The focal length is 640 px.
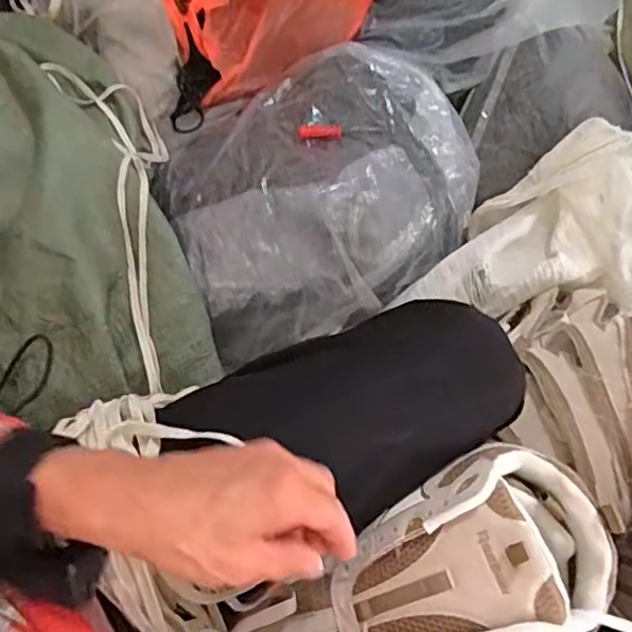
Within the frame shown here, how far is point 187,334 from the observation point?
65.4 centimetres

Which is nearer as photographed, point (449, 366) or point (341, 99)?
point (449, 366)

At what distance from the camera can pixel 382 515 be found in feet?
1.340

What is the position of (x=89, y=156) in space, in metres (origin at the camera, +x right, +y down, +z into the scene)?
(-0.229, -0.161, 0.647)

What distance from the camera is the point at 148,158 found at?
738 millimetres

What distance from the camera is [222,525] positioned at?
29.0 cm

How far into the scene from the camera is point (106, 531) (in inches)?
11.04

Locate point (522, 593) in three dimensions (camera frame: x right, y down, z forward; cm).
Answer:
(11.4, 15.4, 35.4)

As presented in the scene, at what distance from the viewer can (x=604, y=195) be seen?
73.7 centimetres

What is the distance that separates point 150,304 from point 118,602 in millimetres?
353

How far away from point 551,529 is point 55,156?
0.591 m

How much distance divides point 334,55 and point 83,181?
13.58 inches

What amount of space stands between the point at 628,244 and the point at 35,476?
2.171 feet

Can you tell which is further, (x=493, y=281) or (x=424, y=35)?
(x=424, y=35)

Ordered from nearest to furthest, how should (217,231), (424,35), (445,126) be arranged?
(217,231) < (445,126) < (424,35)

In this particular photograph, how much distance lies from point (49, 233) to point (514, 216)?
20.93 inches

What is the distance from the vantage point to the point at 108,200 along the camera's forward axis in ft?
2.147

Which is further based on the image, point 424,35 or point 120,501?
point 424,35

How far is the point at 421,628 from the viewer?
1.214 ft

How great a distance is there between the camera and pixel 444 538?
14.92 inches

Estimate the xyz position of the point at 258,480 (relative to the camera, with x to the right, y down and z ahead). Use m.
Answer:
(-0.027, 0.077, 0.300)

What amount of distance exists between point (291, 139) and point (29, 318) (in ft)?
1.127

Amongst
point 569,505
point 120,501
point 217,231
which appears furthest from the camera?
point 217,231
